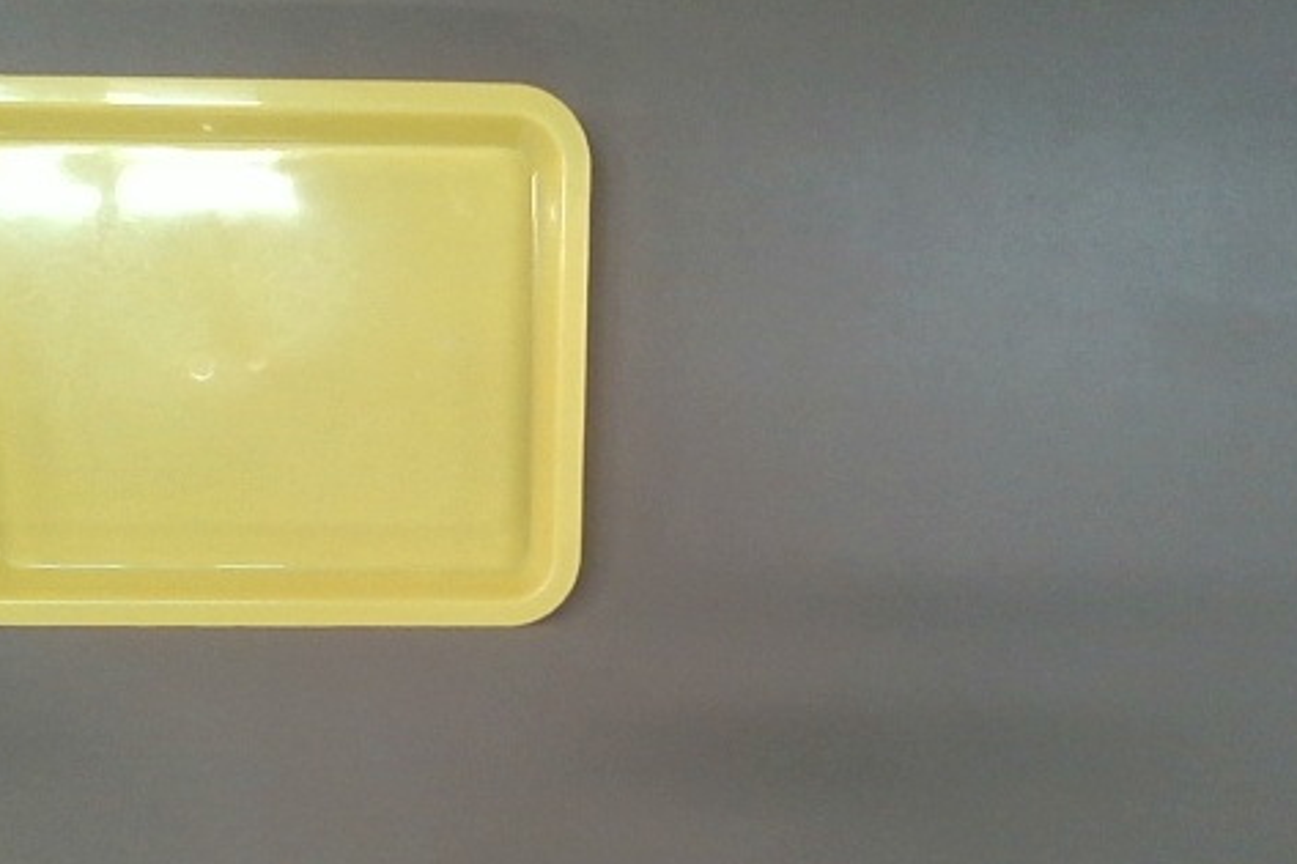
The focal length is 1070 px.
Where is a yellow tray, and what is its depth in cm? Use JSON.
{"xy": [239, 355], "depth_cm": 54.9}
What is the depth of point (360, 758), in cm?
59.7
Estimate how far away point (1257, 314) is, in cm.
56.2
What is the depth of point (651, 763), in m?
0.603
